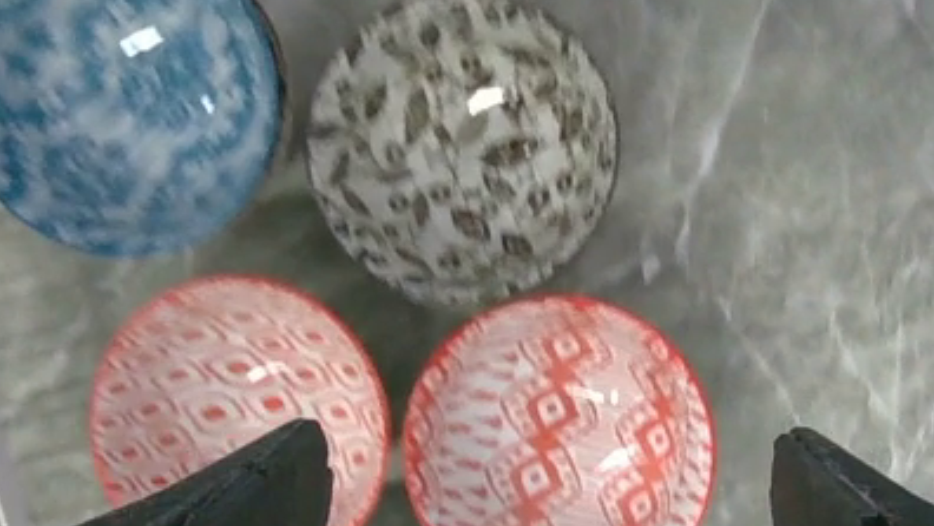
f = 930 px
Scanning sideways across the image, starting from which edge, right or left, would the blue bowl near (112, 79) turn up sooner?
left
If a hook dragged the blue bowl near (112, 79) horizontally until it lined up with the picture's centre, would it move right or left?
right
